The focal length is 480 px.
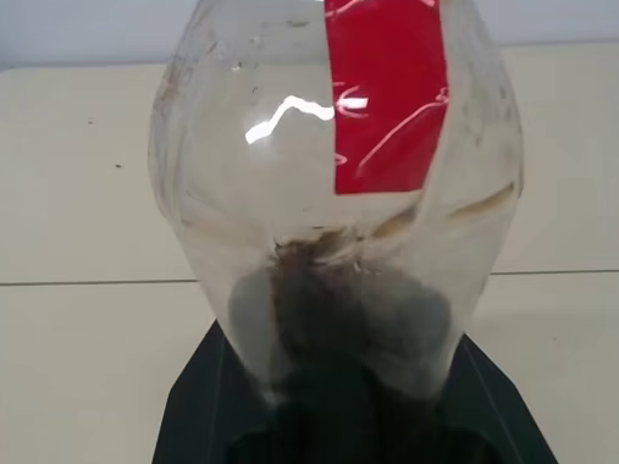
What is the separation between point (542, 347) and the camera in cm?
16.3

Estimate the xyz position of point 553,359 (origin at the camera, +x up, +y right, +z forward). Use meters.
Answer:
(-0.042, 0.079, 0.159)

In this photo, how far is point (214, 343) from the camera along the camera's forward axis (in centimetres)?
7.2

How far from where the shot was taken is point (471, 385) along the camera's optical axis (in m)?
0.071

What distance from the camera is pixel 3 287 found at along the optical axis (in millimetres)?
202

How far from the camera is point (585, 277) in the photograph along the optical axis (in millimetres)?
194

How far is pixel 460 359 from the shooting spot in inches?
2.96

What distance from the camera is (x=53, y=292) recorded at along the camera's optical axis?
0.198 metres

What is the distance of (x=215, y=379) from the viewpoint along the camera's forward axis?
6.7 centimetres
